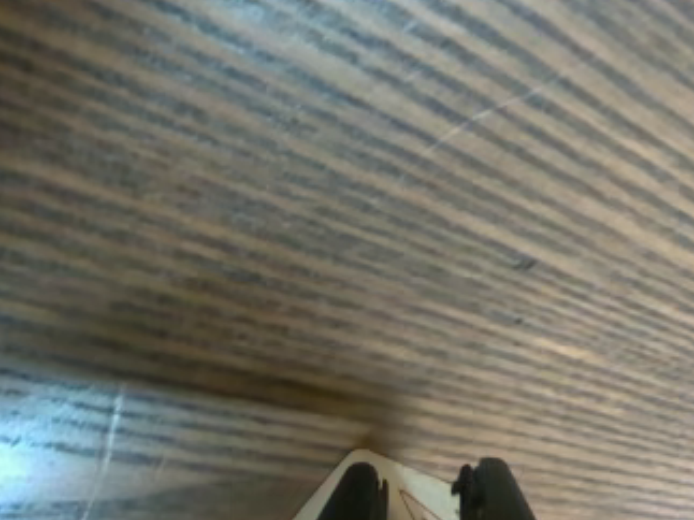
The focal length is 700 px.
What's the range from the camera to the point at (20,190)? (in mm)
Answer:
77
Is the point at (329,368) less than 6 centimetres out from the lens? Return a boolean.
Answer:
False
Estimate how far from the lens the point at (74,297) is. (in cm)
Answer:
8.5
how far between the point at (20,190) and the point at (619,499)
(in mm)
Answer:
127
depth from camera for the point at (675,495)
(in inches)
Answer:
5.9
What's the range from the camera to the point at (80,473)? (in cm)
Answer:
9.7
